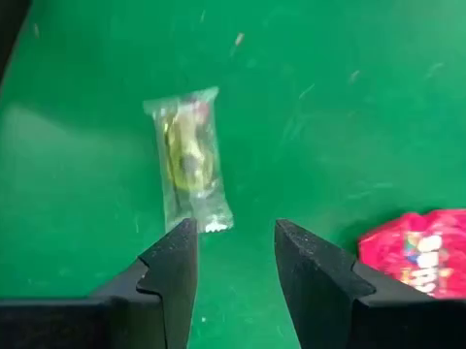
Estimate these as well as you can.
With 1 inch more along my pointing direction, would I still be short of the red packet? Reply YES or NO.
YES
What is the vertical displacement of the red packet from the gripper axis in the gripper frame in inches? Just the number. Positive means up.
-1.5
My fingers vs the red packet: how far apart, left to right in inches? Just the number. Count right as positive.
4.2
